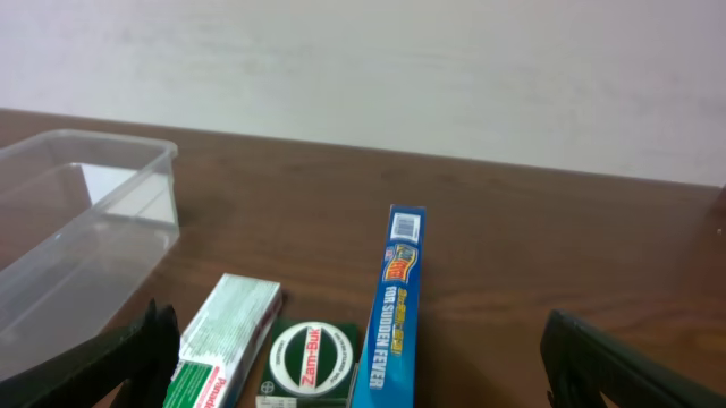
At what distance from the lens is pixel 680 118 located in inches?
21.56

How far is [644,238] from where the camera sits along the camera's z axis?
46.1 cm

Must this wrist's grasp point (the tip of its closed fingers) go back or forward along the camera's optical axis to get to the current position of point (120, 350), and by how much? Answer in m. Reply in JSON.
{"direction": "back", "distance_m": 0.020}

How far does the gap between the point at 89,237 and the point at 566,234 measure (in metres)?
0.486

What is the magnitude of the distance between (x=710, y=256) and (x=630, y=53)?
0.937ft

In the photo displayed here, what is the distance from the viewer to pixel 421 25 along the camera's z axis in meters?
0.514

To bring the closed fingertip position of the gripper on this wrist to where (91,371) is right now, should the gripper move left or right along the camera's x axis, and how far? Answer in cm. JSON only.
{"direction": "left", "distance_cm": 5.0}

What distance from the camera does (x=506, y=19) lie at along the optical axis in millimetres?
502

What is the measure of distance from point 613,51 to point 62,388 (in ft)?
2.137

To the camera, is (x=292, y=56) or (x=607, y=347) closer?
(x=607, y=347)

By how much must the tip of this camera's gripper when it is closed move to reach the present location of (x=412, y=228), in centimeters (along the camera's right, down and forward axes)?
(3.6, -1.7, 15.6)

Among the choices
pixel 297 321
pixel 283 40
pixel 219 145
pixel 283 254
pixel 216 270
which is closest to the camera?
pixel 297 321

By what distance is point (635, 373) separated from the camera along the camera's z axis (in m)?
0.064

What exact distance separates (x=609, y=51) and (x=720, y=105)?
7.55 inches

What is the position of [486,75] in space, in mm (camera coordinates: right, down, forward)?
(187, -188, 542)

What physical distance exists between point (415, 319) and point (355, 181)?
13.87 inches

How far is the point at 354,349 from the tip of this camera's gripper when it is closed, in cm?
17.8

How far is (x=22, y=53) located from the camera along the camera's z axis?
1.939ft

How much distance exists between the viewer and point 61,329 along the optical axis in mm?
242

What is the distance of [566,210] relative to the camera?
0.506m

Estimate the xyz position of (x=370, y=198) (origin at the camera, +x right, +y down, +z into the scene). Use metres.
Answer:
(0.014, -0.005, 0.485)

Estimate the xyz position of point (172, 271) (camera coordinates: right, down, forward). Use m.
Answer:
(-0.175, 0.065, 0.343)

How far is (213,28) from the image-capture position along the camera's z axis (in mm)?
543

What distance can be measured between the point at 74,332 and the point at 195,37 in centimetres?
45.5

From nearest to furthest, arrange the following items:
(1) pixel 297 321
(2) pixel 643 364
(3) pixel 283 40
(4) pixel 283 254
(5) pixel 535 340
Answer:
1. (2) pixel 643 364
2. (1) pixel 297 321
3. (5) pixel 535 340
4. (4) pixel 283 254
5. (3) pixel 283 40

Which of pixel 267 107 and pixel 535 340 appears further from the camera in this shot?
pixel 267 107
